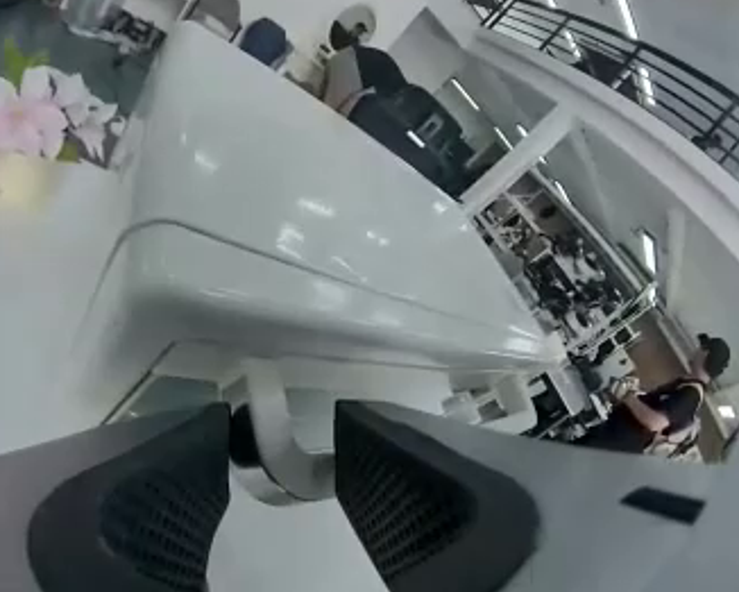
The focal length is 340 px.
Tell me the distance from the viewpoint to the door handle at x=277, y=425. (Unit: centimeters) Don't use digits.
Ten centimetres.
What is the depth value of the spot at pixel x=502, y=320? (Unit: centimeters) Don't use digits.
Twenty-six centimetres.
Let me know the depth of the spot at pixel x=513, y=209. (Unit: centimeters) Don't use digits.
Four hundred four centimetres.
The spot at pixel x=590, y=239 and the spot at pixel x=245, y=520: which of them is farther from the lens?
The spot at pixel x=590, y=239.
